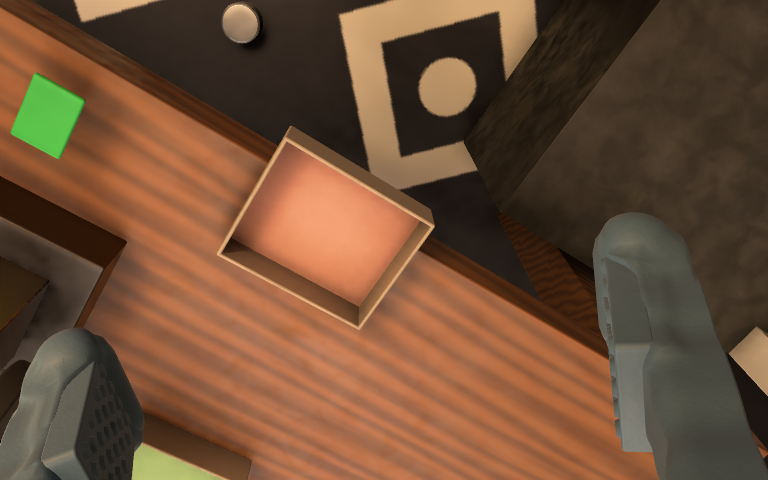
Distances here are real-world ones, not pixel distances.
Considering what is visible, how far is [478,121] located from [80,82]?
0.841 meters

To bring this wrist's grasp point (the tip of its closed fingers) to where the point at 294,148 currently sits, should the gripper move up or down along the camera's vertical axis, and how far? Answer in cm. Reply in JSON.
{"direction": "up", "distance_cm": 8.9}

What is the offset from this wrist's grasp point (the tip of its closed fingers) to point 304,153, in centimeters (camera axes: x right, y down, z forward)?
(-5.5, -8.5, 34.3)

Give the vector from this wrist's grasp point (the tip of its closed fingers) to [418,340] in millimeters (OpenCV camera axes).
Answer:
(37, 71, 419)

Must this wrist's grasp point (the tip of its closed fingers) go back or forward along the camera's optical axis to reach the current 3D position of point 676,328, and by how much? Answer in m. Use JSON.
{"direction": "back", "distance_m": 0.038}

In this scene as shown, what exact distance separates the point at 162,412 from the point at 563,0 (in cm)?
94.4

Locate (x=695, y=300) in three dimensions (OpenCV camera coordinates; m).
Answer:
(0.051, 0.010, 0.100)

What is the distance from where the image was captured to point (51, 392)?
11.6 centimetres

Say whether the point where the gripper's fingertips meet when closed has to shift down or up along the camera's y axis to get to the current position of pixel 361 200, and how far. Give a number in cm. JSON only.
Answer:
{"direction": "up", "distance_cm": 5.0}

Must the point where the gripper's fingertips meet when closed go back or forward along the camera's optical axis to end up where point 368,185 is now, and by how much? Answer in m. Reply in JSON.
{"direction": "forward", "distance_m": 0.322}

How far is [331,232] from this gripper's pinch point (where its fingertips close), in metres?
0.373

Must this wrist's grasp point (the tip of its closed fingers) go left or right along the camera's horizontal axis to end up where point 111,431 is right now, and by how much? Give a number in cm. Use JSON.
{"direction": "left", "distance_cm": 4.5}

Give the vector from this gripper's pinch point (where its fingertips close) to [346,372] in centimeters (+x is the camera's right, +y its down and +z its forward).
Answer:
(-2.8, 10.2, 43.1)

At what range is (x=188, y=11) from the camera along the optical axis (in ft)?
3.594

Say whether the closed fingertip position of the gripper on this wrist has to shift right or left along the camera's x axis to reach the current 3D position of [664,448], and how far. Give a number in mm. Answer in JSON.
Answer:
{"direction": "right", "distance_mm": 44}

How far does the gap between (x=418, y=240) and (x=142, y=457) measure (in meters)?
0.353

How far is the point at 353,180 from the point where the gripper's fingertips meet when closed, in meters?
0.326

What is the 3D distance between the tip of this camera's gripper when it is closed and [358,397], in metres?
0.462

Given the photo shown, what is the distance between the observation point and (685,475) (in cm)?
7.2

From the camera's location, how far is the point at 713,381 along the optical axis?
83 millimetres
